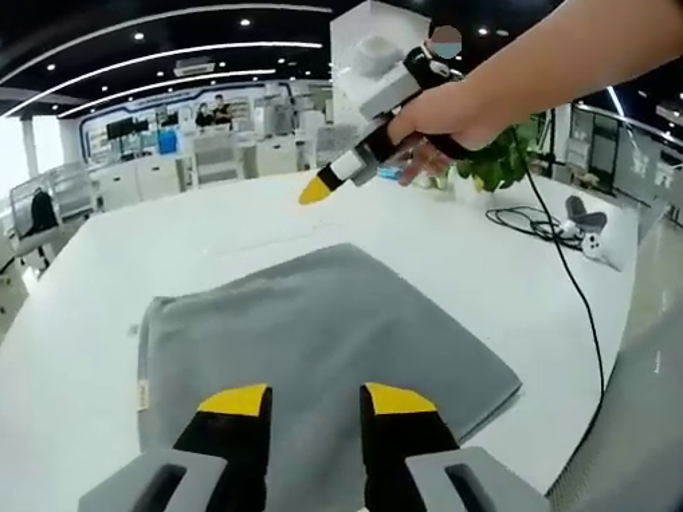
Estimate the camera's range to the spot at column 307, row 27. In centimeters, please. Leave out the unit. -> 383.6
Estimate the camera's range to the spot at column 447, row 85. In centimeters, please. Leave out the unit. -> 19.9
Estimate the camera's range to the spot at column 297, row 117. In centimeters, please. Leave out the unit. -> 346.7
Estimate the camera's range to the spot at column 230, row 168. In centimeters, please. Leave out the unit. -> 247.3
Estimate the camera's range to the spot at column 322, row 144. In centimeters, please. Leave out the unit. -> 279.4
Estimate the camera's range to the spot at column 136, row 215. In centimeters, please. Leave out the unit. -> 74.5
